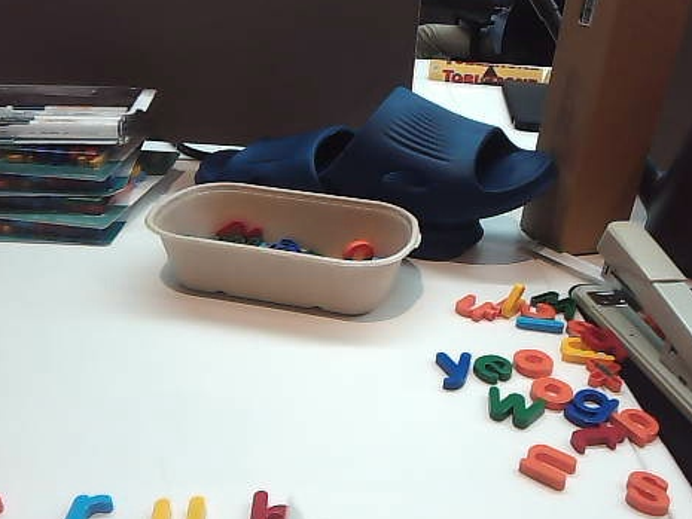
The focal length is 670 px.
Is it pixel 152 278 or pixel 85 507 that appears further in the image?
pixel 152 278

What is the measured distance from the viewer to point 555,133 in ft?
1.841

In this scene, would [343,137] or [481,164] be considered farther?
[343,137]

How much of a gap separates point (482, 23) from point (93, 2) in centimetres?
293.7

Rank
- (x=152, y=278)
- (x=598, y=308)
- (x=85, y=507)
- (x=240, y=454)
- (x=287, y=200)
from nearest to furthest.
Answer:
(x=85, y=507) → (x=240, y=454) → (x=598, y=308) → (x=152, y=278) → (x=287, y=200)

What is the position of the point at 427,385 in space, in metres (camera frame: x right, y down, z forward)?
(0.048, 0.075, 0.394)

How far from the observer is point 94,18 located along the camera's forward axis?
2.238 ft

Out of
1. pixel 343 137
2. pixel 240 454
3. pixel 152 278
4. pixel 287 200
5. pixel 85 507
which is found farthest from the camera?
pixel 343 137

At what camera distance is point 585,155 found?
0.532m

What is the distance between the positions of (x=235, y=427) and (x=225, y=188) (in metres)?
0.241

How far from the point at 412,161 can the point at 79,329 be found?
26.6cm

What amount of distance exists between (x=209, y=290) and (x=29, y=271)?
0.447 ft

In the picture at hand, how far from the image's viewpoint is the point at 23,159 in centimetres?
58.2

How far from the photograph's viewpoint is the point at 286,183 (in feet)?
1.873

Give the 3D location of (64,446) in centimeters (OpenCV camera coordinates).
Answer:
(-13.9, 9.3, 33.9)

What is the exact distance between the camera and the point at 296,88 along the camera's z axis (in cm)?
71.1

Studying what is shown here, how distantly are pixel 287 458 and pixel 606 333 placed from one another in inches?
9.20

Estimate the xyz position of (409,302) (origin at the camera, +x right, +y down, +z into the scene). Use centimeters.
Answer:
(4.6, 3.1, 48.6)

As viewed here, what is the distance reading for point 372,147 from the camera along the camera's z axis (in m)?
0.533

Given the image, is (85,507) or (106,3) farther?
(106,3)

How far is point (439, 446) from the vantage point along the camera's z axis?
0.347 metres

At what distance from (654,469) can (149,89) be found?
530 mm

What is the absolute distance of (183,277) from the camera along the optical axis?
0.479 m
